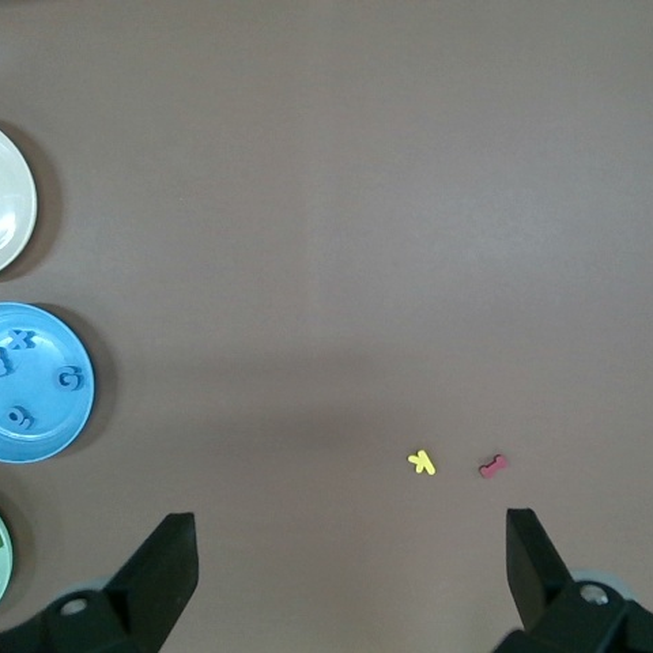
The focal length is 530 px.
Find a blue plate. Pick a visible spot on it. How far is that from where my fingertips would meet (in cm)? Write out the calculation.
Where the fingertips would meet: pixel (352, 520), depth ≈ 16.4 cm
Blue plate: pixel (22, 370), depth ≈ 65.3 cm
Ahead = object depth - fingertip depth = 65.3 - 16.4 = 48.9 cm
Right of the fingertips ≈ -44.5 cm
Down from the fingertips ≈ -0.7 cm
Distance = √(ahead² + right² + down²) = √(48.9² + (-44.5)² + (-0.7)²) = 66.1 cm
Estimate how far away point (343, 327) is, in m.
0.639
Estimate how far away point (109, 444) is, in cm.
66.5
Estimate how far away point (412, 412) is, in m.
0.645
